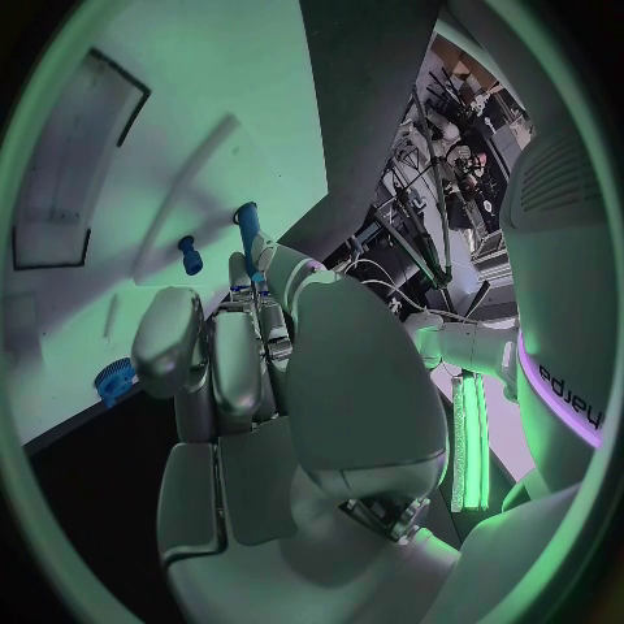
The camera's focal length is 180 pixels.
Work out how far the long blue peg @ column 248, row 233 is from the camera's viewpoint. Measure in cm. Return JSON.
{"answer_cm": 11.6}
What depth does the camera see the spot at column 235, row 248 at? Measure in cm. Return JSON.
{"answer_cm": 16.3}
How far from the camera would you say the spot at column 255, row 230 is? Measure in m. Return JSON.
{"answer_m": 0.117}
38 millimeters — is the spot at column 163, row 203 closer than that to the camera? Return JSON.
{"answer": false}
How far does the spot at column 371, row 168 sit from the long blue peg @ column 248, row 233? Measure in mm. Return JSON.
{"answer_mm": 233}
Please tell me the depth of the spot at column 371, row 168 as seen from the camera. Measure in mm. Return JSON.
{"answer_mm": 234}
